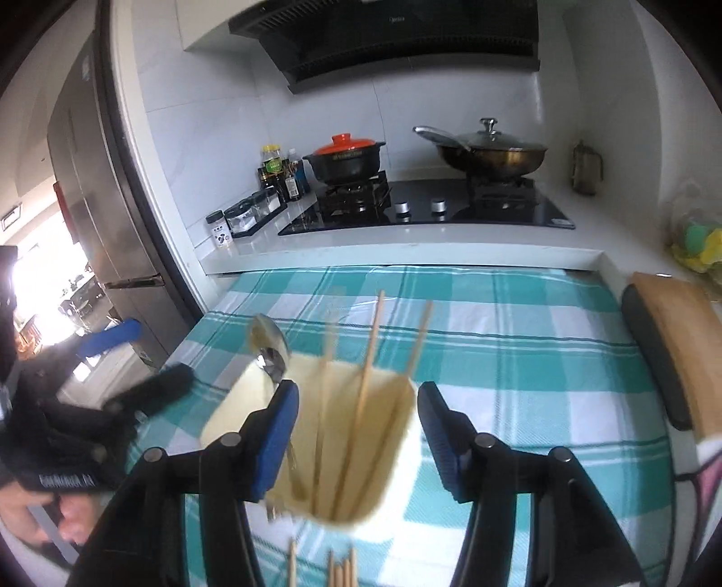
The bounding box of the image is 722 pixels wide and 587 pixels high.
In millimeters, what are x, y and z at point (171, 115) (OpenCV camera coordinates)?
(-547, -583, 527)

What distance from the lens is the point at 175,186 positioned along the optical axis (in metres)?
0.618

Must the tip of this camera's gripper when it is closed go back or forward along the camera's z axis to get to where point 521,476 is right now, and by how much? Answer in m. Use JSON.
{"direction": "back", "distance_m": 0.072}

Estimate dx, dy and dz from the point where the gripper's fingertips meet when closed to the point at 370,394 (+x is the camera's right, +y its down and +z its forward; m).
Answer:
(0.010, 0.030, 0.087)

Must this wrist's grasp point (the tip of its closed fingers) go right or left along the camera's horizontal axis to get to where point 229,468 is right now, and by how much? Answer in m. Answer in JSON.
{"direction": "left", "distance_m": 0.036}

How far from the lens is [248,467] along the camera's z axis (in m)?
0.067

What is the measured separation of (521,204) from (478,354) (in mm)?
474

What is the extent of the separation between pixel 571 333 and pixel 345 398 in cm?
36.5

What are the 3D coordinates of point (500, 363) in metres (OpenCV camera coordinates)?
(0.196, 0.070, 0.337)

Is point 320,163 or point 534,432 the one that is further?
point 320,163

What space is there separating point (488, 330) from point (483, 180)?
0.447m

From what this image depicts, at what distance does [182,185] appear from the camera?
0.641m

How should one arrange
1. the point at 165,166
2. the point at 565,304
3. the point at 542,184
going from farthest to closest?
the point at 542,184 → the point at 165,166 → the point at 565,304

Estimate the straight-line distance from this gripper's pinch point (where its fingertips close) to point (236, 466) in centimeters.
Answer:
7.3

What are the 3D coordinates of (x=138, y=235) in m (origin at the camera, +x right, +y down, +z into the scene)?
(-0.704, -0.249, 0.670)

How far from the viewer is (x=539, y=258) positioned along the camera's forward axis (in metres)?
0.454

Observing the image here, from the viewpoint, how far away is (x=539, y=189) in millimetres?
703

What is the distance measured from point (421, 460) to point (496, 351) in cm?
18.8

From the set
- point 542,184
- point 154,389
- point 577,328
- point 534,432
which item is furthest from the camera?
point 542,184

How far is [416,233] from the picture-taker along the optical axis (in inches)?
22.33

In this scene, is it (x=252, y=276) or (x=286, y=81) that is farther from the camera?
(x=286, y=81)

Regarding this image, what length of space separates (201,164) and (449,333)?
0.858 metres

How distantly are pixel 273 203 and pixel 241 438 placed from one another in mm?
979

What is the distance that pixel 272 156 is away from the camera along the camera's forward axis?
37.71 inches

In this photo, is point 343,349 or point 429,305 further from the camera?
point 429,305

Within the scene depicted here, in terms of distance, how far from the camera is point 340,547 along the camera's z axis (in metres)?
0.202

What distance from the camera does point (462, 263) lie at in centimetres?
52.0
